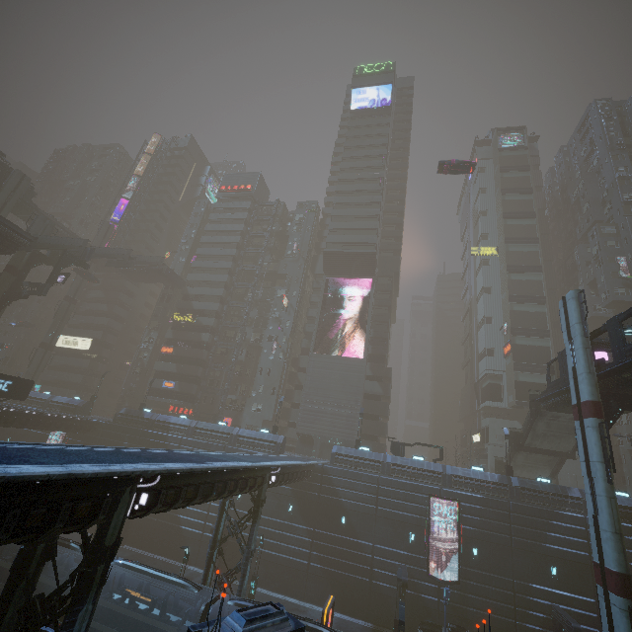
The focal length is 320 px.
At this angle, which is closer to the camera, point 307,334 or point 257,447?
point 257,447

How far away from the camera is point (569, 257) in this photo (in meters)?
63.4

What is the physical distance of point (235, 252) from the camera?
62.2 metres

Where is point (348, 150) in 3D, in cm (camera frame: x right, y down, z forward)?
(661, -3406, 6506)

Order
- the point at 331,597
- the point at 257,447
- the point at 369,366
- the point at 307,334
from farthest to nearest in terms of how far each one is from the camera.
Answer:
the point at 307,334 > the point at 369,366 > the point at 257,447 > the point at 331,597

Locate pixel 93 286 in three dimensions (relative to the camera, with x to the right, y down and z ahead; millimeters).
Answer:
(-49372, -6459, 70062)

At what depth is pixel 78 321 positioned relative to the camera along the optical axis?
6644cm

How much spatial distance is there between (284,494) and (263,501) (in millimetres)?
12868

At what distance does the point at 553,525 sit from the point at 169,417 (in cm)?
4292

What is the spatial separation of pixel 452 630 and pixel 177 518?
28.4 metres

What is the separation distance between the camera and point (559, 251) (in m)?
75.9

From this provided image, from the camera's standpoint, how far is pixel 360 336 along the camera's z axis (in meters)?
71.8

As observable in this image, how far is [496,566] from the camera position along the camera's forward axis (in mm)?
28078

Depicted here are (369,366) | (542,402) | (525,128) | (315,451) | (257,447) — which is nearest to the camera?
(542,402)

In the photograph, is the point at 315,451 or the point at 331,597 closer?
the point at 331,597

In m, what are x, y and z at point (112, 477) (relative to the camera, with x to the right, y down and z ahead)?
(-6.23, 4.93, 9.66)

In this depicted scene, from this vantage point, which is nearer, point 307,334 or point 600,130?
point 307,334

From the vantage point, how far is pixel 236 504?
114 ft

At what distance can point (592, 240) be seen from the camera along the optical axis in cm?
5572

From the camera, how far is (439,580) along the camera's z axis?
2739cm

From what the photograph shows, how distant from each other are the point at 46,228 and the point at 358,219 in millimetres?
47276

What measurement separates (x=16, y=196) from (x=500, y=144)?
3540 inches

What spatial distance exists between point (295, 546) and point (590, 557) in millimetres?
26028
